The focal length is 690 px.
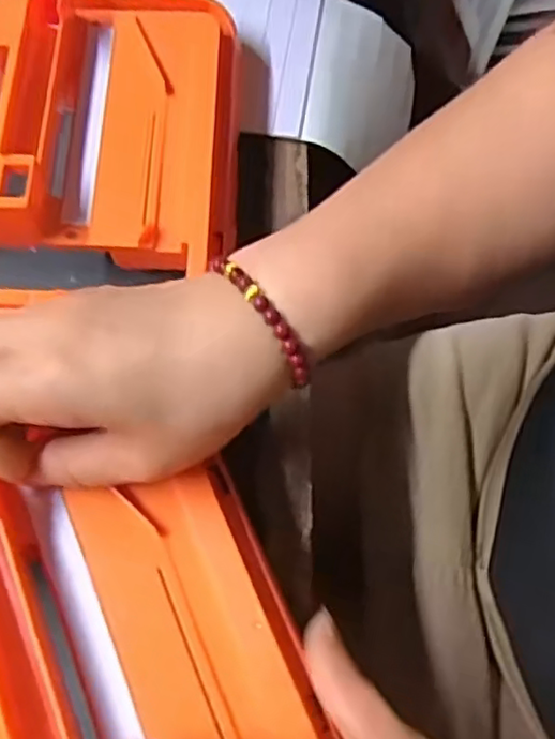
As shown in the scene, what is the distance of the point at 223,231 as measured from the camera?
337mm

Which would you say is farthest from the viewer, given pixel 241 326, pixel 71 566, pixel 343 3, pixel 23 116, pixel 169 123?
pixel 343 3

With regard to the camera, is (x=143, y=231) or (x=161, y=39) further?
(x=161, y=39)

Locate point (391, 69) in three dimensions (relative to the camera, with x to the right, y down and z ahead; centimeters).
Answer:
(7.5, -19.9, 47.2)

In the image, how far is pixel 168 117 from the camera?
35.3 cm

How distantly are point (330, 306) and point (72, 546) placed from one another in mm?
138

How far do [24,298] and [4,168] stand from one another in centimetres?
5.8

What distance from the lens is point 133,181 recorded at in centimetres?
33.8

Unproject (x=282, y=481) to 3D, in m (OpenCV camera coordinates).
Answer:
(0.002, 0.052, 0.320)

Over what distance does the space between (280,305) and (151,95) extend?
7.08 inches

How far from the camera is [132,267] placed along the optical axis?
338mm

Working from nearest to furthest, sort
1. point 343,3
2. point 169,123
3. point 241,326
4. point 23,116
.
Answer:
point 241,326, point 23,116, point 169,123, point 343,3

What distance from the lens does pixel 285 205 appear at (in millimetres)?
379

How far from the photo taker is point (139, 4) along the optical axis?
0.38m

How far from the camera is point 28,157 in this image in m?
0.31

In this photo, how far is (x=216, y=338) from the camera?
232 millimetres

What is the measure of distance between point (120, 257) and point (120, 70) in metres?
0.11

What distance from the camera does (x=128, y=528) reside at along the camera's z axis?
0.881ft

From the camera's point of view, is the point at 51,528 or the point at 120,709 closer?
the point at 120,709

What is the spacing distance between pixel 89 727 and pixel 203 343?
0.14 metres

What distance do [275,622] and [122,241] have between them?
7.24 inches

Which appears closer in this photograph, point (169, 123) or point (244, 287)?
point (244, 287)

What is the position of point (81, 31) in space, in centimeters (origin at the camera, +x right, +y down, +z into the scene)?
(-10.6, -18.3, 37.4)
